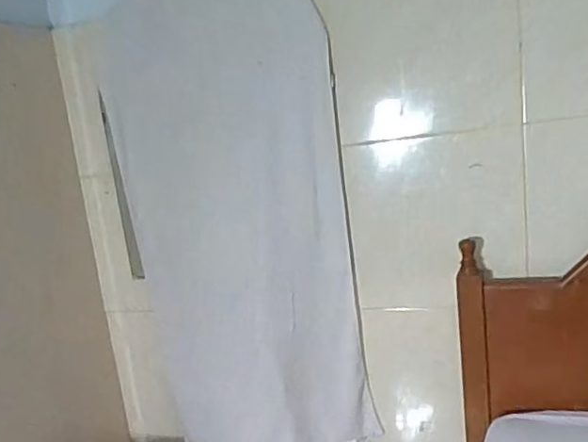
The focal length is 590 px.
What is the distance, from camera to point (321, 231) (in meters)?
1.50

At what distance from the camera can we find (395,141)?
56.37 inches

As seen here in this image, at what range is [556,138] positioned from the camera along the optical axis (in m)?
1.30

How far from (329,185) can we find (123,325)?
83.0 cm

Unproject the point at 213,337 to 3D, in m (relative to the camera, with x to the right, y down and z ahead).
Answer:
(-0.229, 0.332, 1.651)

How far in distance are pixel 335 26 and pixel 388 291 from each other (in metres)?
0.64

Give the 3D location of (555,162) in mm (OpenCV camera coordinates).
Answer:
(563, -122, 1304)

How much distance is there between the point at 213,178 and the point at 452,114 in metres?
0.63

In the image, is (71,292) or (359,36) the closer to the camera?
(359,36)

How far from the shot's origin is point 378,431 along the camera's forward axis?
1549mm

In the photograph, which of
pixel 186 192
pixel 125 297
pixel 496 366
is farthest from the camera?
pixel 125 297

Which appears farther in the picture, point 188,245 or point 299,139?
point 188,245

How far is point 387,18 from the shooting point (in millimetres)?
1399

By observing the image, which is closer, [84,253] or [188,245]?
[188,245]

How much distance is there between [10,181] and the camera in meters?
1.64

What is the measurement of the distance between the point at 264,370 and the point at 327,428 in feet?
0.78

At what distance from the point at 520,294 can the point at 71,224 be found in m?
1.36

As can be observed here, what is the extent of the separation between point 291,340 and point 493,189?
0.62 meters

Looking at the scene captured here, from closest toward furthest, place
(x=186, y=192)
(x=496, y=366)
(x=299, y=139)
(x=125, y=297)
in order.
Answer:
(x=496, y=366), (x=299, y=139), (x=186, y=192), (x=125, y=297)

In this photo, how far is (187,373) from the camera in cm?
172.6

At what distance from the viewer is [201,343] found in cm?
168.4

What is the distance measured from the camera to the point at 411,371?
1.50 m

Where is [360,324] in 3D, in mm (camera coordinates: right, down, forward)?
(171, 268, 1509)
